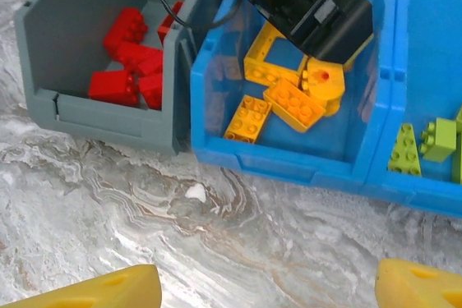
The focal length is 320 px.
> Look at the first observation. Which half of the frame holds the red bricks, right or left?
left
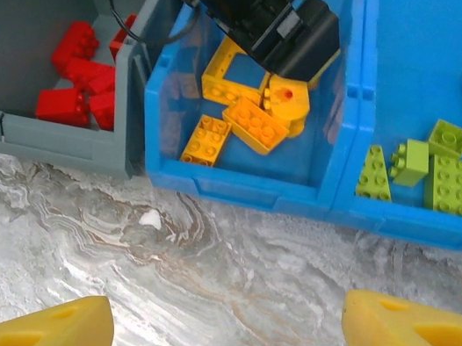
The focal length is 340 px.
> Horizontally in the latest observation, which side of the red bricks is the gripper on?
right
